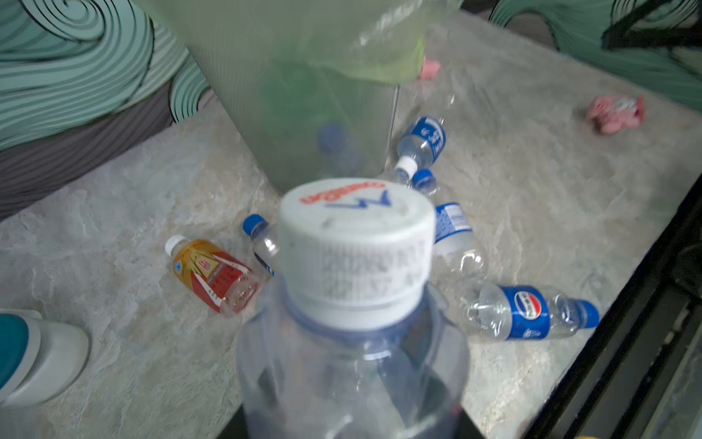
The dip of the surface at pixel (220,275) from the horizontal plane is 3°.
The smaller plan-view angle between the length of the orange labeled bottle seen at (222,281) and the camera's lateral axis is 31°.
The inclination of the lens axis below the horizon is 61°.
